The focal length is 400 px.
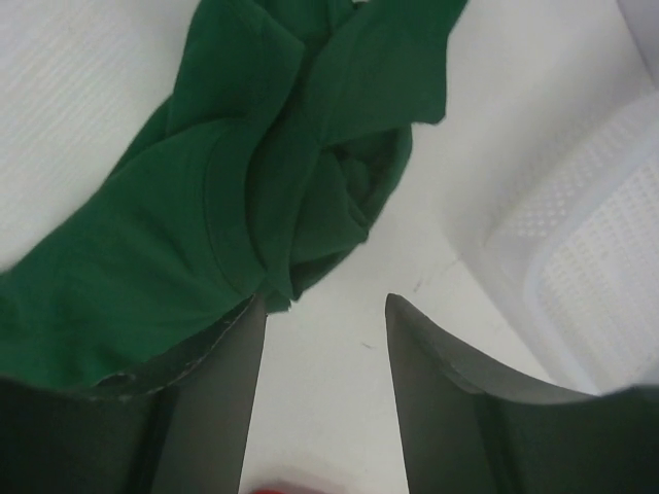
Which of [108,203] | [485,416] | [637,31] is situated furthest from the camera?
[637,31]

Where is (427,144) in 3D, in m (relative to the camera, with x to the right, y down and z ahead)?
(0.075, -0.084, 0.311)

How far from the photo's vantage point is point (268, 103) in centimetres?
23.9

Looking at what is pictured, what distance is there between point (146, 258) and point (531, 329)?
1.102 feet

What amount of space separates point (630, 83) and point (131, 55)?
0.384 meters

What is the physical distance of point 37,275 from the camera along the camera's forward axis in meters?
0.251

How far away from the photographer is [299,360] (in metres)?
0.332

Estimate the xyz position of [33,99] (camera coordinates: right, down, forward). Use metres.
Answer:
(-0.184, -0.095, 0.246)

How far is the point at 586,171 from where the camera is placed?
33.9 centimetres

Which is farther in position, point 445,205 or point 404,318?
point 445,205

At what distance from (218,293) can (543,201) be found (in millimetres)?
276

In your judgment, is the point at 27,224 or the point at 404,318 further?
the point at 27,224

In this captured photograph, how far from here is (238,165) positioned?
24.5 centimetres

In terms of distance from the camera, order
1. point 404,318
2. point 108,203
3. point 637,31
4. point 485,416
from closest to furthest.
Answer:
point 485,416 → point 404,318 → point 108,203 → point 637,31

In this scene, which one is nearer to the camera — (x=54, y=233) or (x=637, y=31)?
(x=54, y=233)

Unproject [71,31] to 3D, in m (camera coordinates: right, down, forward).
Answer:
(-0.158, -0.135, 0.242)

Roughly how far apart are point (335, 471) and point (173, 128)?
12.68 inches

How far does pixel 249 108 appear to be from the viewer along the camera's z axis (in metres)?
0.240

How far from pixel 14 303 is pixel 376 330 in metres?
0.259

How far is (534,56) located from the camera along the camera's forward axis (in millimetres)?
311

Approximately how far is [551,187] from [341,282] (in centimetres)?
19.7

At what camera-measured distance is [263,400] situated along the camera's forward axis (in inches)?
13.15

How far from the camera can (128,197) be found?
24.2 cm
